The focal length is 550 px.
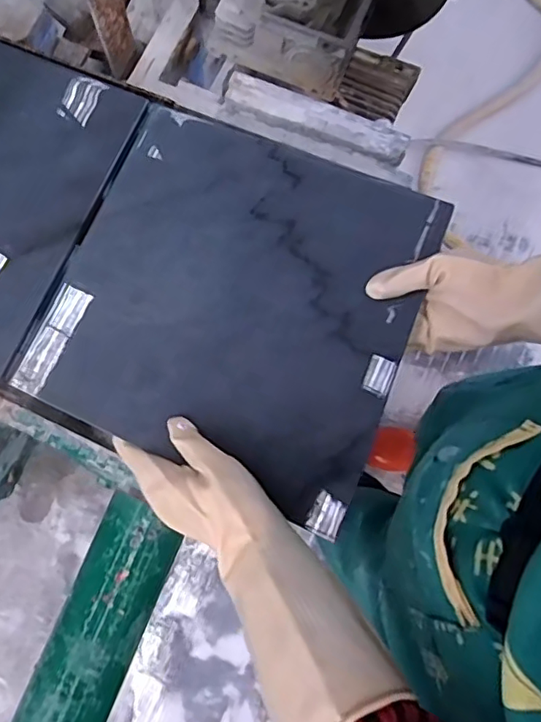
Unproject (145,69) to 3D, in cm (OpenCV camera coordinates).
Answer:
(-14.2, -33.2, 57.0)

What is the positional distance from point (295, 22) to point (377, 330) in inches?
11.31

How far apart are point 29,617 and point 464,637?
109.3cm

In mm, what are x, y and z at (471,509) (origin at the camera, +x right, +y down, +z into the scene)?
(120, 85, 377)

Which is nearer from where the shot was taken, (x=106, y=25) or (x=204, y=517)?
(x=204, y=517)

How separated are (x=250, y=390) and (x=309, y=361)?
0.06m

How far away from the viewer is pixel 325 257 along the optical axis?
1.620 feet

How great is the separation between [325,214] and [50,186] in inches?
10.47

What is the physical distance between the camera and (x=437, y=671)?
1.353 feet

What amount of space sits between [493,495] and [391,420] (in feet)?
3.05

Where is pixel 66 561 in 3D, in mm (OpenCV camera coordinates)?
(-441, 408, 1219)

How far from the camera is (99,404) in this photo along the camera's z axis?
18.93 inches

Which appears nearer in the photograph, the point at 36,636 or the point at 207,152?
the point at 207,152

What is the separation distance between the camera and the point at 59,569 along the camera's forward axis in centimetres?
121.4

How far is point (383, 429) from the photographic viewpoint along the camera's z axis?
1.29 m

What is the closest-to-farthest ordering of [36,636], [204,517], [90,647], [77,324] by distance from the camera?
[204,517] < [77,324] < [90,647] < [36,636]

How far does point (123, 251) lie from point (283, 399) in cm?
20.1

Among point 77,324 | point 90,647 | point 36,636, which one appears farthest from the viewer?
point 36,636

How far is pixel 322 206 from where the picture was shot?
499 millimetres

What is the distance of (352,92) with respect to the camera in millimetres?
612

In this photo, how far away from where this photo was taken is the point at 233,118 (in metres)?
0.58

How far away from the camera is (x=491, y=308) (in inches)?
17.79

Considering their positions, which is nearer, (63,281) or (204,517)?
(204,517)
